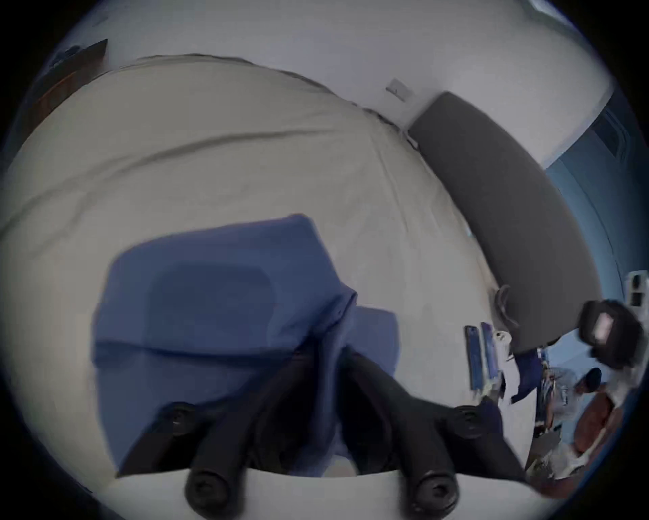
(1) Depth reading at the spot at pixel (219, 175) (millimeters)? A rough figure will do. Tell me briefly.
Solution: Around 205 mm.
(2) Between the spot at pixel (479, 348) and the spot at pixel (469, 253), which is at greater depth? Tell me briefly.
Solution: The spot at pixel (469, 253) sits farther back.
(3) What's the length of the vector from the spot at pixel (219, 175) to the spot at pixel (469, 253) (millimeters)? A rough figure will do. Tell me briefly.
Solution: roughly 743 mm
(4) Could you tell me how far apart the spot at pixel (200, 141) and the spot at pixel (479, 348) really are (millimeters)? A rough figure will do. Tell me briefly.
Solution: Roughly 684 mm in a straight line.
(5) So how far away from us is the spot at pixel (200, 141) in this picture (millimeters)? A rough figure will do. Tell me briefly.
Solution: About 212 mm from the camera.
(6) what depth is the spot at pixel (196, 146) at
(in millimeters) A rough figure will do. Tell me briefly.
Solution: About 206 mm from the camera.
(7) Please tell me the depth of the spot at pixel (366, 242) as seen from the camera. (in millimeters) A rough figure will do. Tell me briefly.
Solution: About 277 mm.
